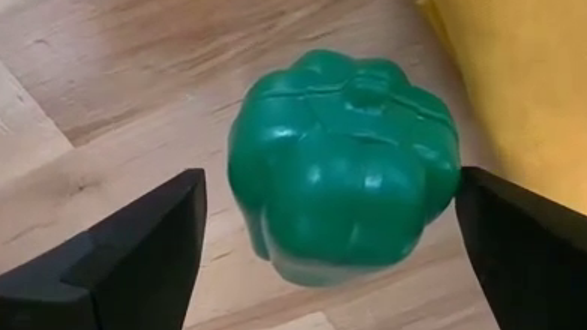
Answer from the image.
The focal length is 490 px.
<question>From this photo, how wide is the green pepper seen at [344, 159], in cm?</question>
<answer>Something like 4.5 cm.</answer>
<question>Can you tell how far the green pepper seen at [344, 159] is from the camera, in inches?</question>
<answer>3.3 in or so.</answer>
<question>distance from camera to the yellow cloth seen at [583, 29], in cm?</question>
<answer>It's 10.2 cm away.</answer>
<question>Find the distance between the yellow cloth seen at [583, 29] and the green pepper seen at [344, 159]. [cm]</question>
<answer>About 6.1 cm.</answer>
